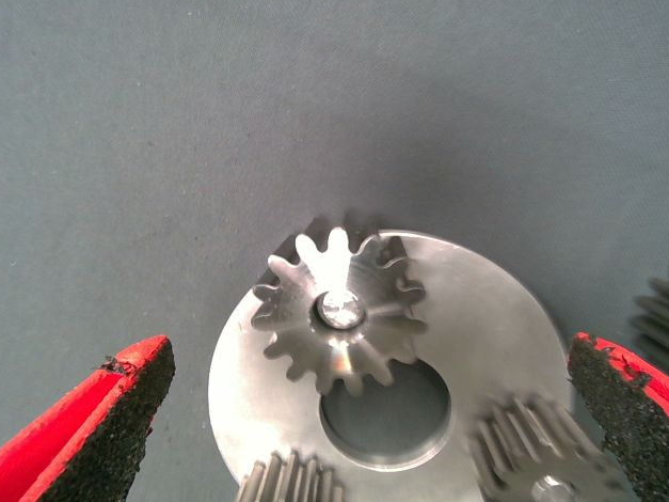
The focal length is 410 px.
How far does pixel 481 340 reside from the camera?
0.15 meters

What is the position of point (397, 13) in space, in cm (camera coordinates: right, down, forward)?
(2.1, -8.0, 13.5)

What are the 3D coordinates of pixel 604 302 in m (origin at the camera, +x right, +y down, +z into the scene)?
(0.102, 0.020, 0.152)

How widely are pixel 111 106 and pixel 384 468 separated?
0.558ft

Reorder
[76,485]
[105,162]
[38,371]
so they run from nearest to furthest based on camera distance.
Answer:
[76,485]
[105,162]
[38,371]

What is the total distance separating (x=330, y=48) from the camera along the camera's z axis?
13.9 cm

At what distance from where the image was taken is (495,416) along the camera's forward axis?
0.15m

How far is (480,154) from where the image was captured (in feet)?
0.47

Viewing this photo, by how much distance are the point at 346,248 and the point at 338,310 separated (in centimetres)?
1.9

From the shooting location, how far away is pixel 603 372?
0.273 ft

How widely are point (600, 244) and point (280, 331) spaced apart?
0.12 m

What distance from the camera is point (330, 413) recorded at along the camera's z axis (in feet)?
0.54

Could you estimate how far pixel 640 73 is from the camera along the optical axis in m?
0.14

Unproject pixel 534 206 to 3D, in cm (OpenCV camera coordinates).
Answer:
(7.2, -1.6, 14.6)

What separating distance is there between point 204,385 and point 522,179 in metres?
0.14

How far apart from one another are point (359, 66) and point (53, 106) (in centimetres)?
10.9

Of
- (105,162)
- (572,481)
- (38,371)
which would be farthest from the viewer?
(38,371)

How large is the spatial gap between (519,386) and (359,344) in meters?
0.07

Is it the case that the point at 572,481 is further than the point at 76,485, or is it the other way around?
the point at 572,481

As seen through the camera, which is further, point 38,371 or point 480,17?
point 38,371

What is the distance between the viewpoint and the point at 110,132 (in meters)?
0.14

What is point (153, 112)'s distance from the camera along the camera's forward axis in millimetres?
144

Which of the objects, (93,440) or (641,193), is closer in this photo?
(93,440)
